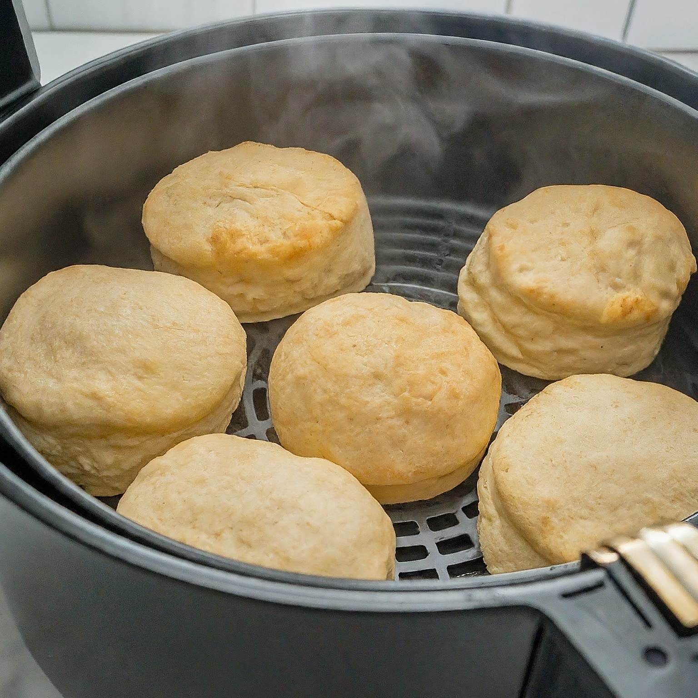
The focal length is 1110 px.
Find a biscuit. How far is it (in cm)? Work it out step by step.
Position in the image: (263, 507)
Edges: (137, 476), (393, 541)
Span in pixels = √((393 - 137)² + (541 - 476)²) = 264 px
Physical span ≈ 6.7 cm
Depth = focal length × physical span / span in pixels = 1110 × 6.7 / 264 = 28.2 cm
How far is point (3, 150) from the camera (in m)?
0.335
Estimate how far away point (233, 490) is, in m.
0.283
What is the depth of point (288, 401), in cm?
32.4
